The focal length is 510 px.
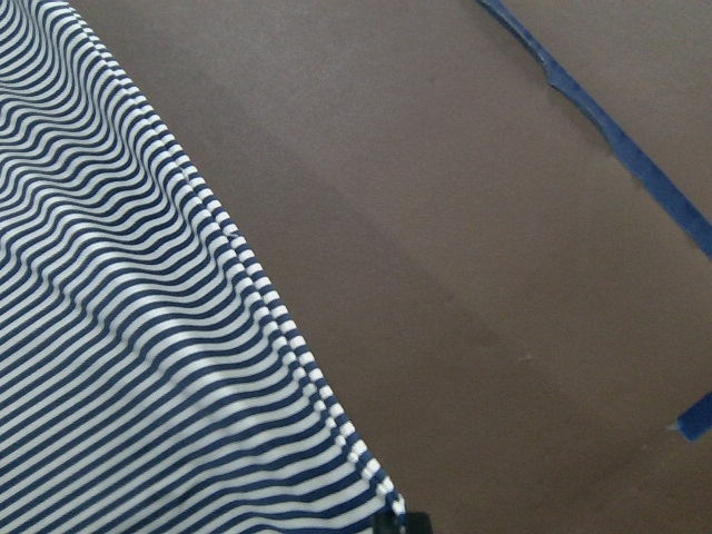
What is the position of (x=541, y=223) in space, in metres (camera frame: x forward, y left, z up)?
(0.216, -0.077, 0.018)

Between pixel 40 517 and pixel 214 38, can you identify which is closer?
pixel 40 517

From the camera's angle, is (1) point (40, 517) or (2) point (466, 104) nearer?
(1) point (40, 517)

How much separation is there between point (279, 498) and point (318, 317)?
7.4cm

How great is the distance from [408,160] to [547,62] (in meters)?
0.076

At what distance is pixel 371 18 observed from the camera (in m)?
0.242

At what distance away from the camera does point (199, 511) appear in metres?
0.176

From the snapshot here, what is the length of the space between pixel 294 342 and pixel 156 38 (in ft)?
0.574

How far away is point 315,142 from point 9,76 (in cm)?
14.4

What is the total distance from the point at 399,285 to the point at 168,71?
151 millimetres

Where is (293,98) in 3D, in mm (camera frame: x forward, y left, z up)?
(238, 30, 77)

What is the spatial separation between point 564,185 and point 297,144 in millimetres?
118

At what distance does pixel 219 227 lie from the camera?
0.186 m

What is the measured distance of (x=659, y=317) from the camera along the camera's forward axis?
0.671 ft

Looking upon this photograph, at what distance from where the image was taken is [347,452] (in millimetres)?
160

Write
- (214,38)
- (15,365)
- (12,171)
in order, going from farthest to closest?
1. (214,38)
2. (12,171)
3. (15,365)

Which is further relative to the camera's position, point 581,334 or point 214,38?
point 214,38

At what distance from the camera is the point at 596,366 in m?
0.203

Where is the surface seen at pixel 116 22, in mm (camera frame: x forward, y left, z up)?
(255, 120, 121)

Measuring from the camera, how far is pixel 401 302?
0.708 ft

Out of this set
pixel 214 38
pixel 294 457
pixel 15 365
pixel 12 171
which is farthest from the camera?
pixel 214 38

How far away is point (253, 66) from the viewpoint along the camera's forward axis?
0.798ft

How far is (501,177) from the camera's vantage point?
22.1cm
